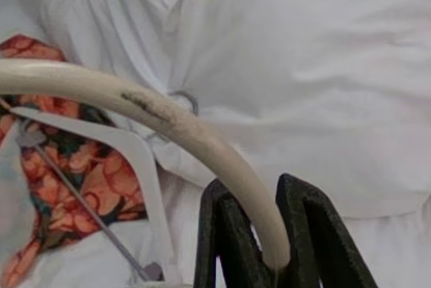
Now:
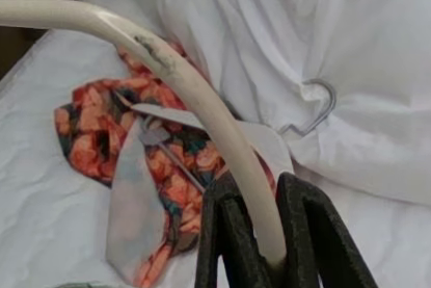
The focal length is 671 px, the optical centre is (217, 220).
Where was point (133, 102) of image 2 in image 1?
[12, 105]
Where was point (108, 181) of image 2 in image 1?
out of view
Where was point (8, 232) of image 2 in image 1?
out of view
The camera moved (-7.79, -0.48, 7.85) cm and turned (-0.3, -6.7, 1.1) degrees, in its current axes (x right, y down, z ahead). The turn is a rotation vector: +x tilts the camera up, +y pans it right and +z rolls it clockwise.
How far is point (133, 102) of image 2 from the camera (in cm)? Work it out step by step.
Match in image 1: (12, 105)
Lens distortion: small
With the camera's turn undone = (12, 105) rotated by (0.3, 6.7, -1.1) degrees = (93, 108)
Parallax in x = 93 - 133 = -40 px
Pixels from centre = 93 - 217 = -124 px
Depth = (focal length · move right - pixels from centre · move ahead) / parallax = (671 · (-7.79) - (-124) · 7.85) / (-40) = (-5227.09 - (-973.4)) / (-40) = -4253.69 / (-40) = 106.3 cm
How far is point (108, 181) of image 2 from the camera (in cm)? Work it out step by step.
Match in image 1: out of view, so can't triangulate
Estimated depth ≈ 101.1 cm
